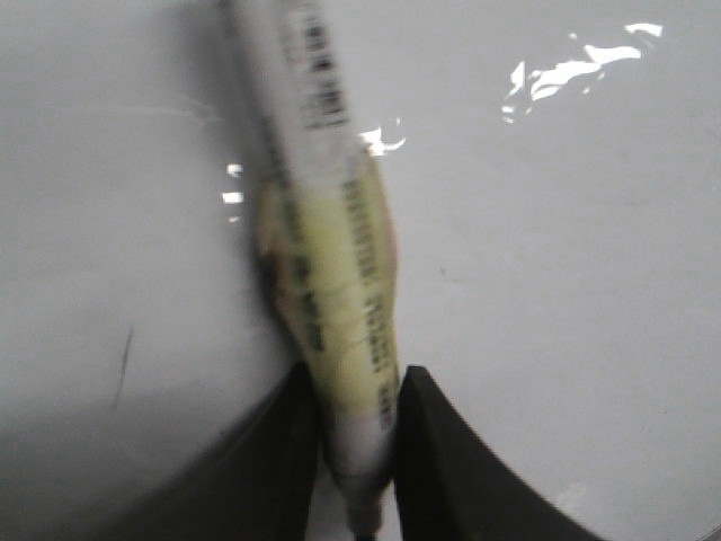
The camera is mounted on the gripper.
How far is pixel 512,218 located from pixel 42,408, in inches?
4.2 in.
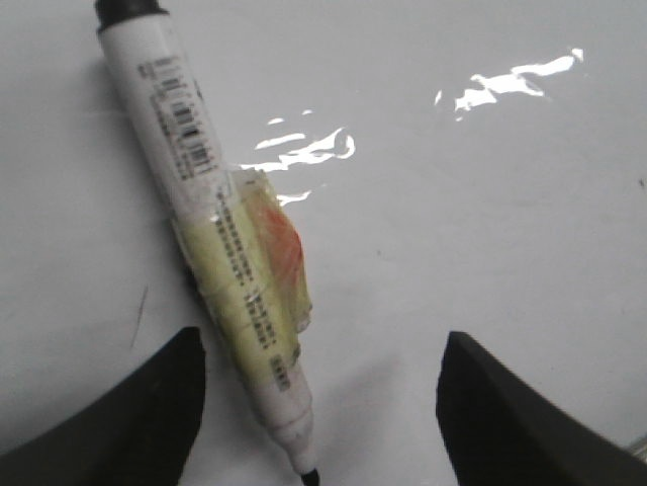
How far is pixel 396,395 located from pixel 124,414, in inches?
4.2 in.
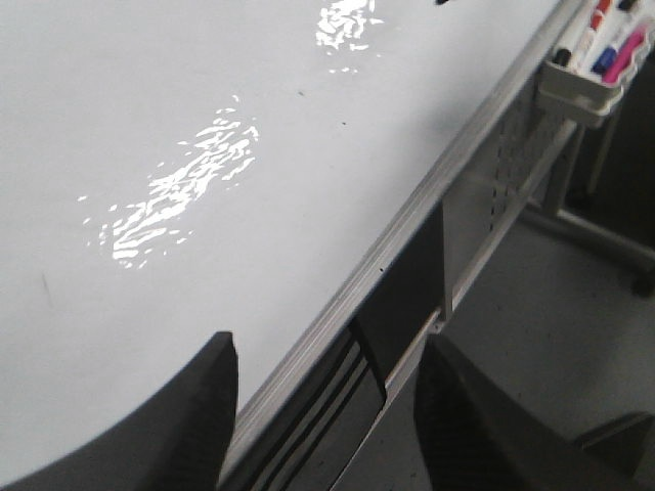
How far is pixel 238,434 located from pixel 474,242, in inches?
19.3 in.
